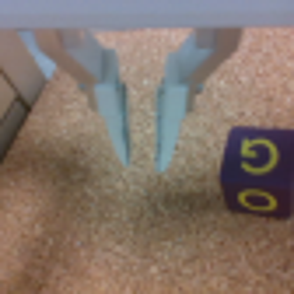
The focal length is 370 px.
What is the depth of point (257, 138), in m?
0.192
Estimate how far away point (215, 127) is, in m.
0.249
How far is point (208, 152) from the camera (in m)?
0.239
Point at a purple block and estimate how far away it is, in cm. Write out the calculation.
Location: (257, 173)
Edges: (257, 131), (257, 211)
Apparent size = 211 - 131 = 80 px
True size: about 4.2 cm
Depth = focal length * true size / apparent size = 370 * 4.2 / 80 = 19.4 cm
